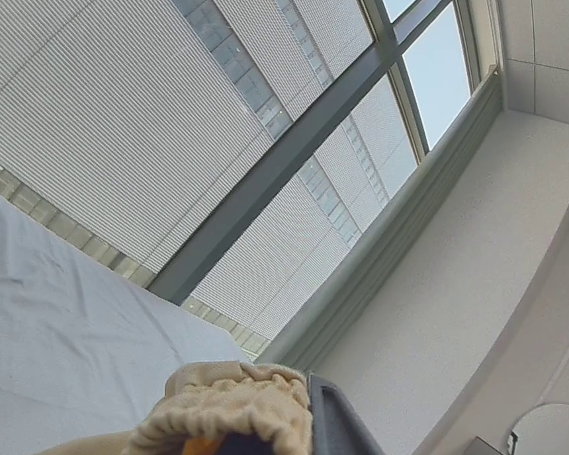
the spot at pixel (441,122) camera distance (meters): 2.2
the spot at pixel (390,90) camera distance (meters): 1.8
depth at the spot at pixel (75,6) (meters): 0.8
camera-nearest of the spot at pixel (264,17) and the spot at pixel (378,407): spot at pixel (264,17)
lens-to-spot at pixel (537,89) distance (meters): 2.0
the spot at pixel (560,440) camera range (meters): 1.7
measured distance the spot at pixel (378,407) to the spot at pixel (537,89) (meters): 2.4
